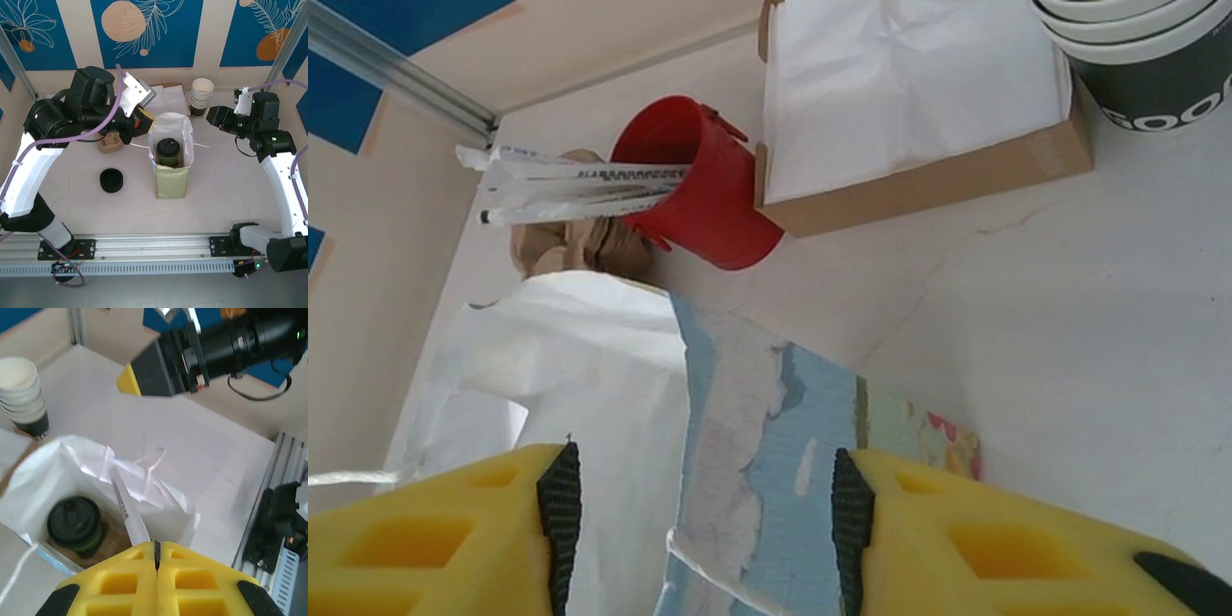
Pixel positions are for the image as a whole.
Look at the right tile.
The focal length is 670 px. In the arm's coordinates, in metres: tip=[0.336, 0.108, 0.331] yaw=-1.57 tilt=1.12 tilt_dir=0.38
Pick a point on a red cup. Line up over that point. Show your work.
Red cup: pixel (704, 183)
Spot straight below the gripper: (1114, 580)
Gap right in the image ≈ -0.168 m
Gap up in the image ≈ 0.243 m
Image right, in the arm's axes = (cos(yaw), sin(yaw)) = (cos(-1.57), sin(-1.57)) = (0.001, -1.000)
Image up, in the arm's axes = (-sin(yaw), cos(yaw)) = (1.000, 0.001)
Move = gap right × image right + gap up × image up = -0.168 × (0.001, -1.000) + 0.243 × (1.000, 0.001) = (0.243, 0.168) m
Target = tip + move = (0.336, 0.108) + (0.243, 0.168) = (0.579, 0.276) m
Length of the move = √(0.243² + 0.168²) = 0.295 m
Lined up already (within 0.02 m)? 0.295 ≥ 0.02, so no
